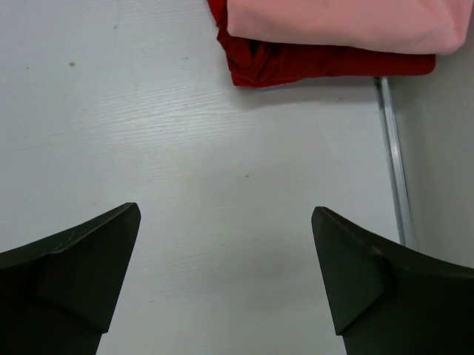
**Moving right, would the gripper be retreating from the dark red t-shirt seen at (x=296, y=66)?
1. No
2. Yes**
1. No

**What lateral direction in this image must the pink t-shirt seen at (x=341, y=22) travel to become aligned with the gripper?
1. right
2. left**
2. left

